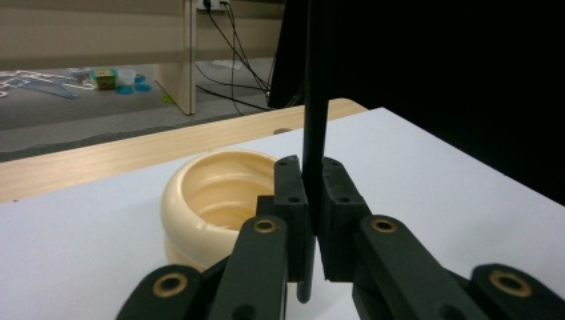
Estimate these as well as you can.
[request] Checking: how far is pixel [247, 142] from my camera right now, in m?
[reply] 0.417 m.
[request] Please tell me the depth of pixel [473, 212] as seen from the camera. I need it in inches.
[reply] 14.7 in.
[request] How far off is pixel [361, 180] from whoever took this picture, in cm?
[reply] 39.0 cm.
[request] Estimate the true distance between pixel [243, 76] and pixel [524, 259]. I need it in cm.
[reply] 219.3 cm.
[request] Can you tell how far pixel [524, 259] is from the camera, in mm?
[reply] 322 mm.
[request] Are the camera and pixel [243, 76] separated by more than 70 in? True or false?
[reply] True.
